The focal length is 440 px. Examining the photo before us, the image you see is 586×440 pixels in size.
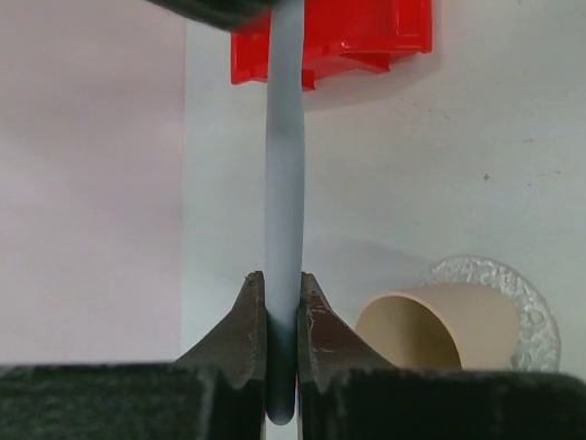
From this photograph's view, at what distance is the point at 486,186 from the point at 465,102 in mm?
66

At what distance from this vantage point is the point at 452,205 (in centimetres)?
34.3

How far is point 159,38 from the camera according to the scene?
604 millimetres

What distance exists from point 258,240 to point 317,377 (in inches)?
18.19

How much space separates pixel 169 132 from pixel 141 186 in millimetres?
88

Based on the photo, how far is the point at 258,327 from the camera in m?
0.094

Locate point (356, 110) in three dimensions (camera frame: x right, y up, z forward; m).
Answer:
(0.059, 0.102, 0.408)

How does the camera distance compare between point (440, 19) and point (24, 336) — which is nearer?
point (440, 19)

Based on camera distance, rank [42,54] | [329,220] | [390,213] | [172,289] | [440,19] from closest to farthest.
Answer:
1. [440,19]
2. [390,213]
3. [329,220]
4. [42,54]
5. [172,289]

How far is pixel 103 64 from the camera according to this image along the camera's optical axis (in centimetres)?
55.8

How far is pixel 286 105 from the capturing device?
89 mm

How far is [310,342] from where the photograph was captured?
8.5 centimetres

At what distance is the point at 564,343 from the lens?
11.44 inches

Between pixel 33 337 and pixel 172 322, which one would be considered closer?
pixel 33 337

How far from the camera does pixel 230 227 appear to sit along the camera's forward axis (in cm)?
56.7

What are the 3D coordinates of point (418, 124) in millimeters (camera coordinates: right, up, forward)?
(103, 78, 361)

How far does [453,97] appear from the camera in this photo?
338 mm

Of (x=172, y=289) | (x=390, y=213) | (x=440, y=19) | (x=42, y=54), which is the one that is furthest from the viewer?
(x=172, y=289)

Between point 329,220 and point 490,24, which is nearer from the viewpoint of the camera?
point 490,24

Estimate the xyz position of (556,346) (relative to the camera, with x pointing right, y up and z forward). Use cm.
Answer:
(17.6, -8.5, 29.3)

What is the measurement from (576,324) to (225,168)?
0.413 metres

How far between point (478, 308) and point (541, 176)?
0.105 m

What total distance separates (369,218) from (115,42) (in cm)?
41.0
